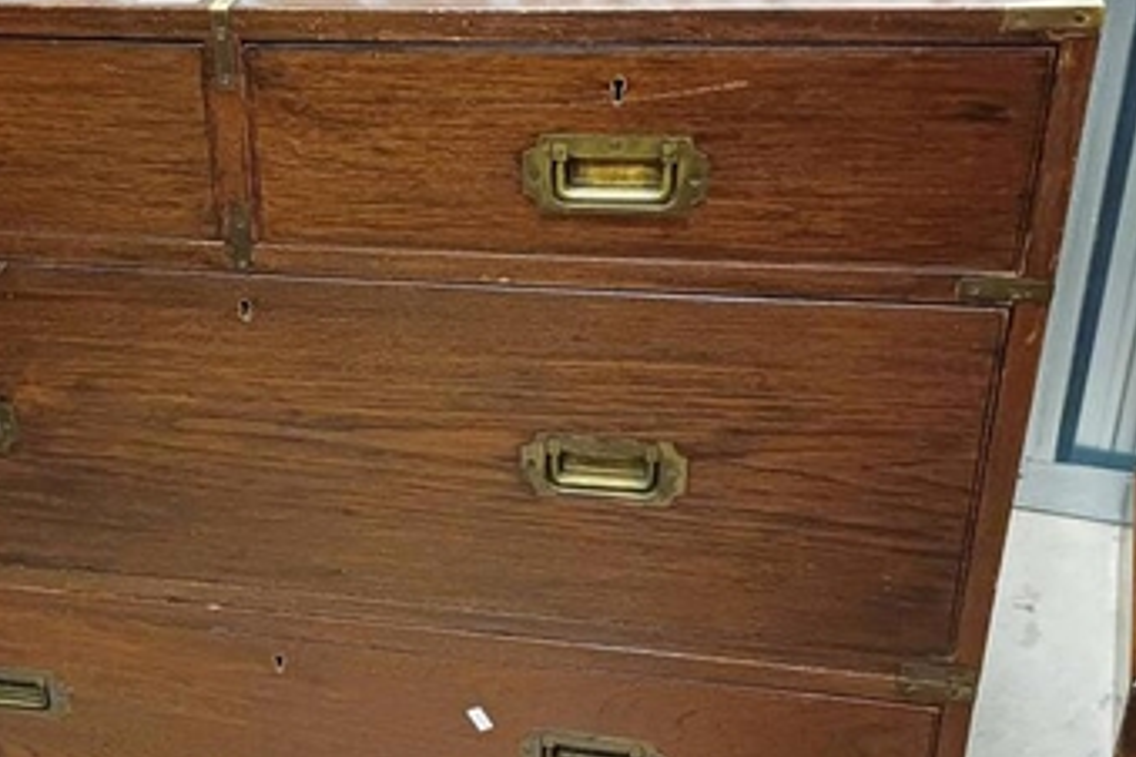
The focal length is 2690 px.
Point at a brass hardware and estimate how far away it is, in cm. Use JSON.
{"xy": [614, 175], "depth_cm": 168.5}
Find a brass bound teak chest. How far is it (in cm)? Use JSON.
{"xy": [360, 400], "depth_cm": 181.3}
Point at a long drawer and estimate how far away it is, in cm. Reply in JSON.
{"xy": [350, 437], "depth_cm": 183.1}
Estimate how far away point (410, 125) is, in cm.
169.6
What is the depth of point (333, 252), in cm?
175.5
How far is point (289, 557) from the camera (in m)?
1.90
